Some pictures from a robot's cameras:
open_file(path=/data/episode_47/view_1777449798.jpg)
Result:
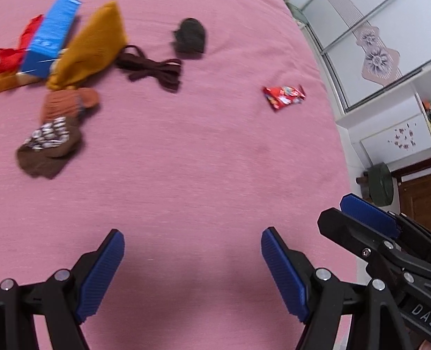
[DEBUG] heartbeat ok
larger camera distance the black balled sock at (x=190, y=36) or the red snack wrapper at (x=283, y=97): The red snack wrapper.
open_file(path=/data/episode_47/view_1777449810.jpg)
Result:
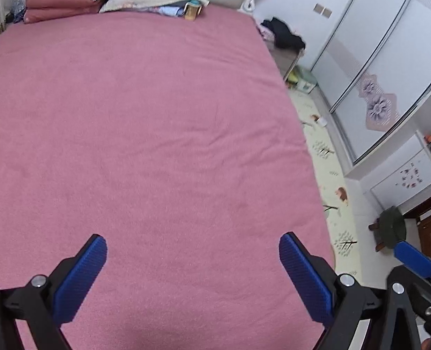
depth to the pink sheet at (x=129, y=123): 545 millimeters.
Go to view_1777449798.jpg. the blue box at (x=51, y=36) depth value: 173 millimeters.
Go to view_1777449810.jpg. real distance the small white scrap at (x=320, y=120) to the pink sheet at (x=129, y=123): 1752 millimeters.
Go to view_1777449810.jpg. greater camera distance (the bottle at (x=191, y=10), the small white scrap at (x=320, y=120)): The small white scrap.
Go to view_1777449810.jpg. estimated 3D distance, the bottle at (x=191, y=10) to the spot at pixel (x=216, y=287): 1411 millimeters.
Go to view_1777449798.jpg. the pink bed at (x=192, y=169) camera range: 273 millimeters.
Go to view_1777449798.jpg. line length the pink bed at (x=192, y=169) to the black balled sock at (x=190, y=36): 216 millimeters.
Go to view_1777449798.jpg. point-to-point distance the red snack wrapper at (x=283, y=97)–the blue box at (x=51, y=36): 390 millimeters.
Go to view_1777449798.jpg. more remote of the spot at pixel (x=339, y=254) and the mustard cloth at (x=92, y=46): The spot at pixel (x=339, y=254).
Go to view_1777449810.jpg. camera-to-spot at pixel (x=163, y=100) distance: 623 millimeters.
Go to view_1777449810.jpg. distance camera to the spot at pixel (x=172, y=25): 969 millimeters.
